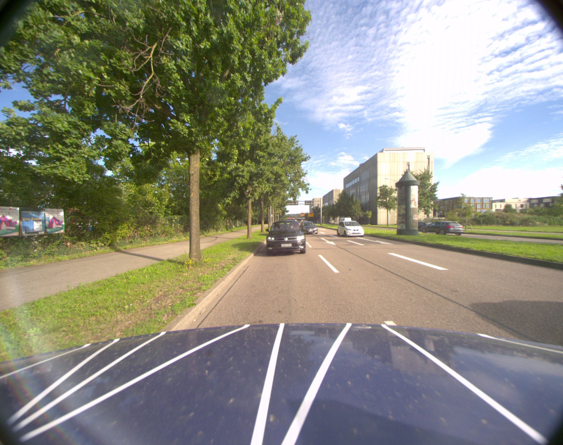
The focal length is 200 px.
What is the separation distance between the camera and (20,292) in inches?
171

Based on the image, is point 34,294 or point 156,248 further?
point 156,248

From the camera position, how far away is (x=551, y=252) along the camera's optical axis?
7.78m

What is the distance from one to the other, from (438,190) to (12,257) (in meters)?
45.4

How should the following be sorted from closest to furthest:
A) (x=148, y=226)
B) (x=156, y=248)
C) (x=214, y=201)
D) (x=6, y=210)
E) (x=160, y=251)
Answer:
(x=6, y=210) → (x=160, y=251) → (x=156, y=248) → (x=148, y=226) → (x=214, y=201)

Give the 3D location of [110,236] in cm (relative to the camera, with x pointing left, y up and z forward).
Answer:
(784, -56, 902)

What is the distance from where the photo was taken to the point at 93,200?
31.3 ft

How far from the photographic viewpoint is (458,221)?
5588 cm

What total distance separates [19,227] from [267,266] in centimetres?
774

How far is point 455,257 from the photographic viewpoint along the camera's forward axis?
8155 mm

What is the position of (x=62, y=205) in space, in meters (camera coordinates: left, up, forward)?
(8.20, 0.73, 7.38)

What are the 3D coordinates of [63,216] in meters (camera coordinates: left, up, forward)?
(8.19, 0.32, 7.37)

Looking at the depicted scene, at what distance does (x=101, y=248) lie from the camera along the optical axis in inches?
340

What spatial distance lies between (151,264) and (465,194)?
111ft

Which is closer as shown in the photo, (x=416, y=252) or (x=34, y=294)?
(x=34, y=294)

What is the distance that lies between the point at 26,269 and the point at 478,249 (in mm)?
16303

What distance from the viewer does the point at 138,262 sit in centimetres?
754

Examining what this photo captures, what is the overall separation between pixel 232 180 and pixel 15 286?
12181 millimetres

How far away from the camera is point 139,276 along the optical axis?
5606 millimetres

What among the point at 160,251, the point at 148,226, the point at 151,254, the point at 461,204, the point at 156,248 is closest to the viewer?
the point at 151,254

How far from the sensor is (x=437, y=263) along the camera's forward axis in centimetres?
728

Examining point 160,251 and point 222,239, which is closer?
point 160,251

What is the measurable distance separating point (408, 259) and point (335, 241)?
7652mm
